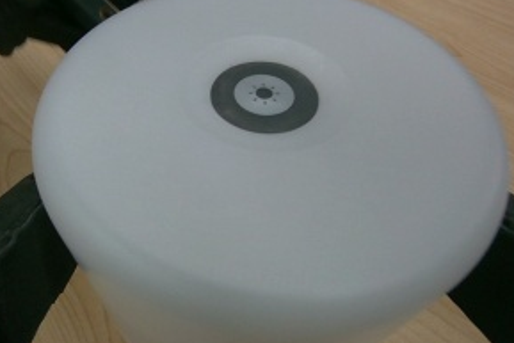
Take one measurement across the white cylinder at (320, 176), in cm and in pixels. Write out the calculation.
Actual size ~ 7.4 cm
Opposite edges: (36, 176), (507, 176)
Apparent size = 507 - 36 = 471 px
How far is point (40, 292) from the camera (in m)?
0.072
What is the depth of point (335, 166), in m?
0.059
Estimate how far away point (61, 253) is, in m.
0.078
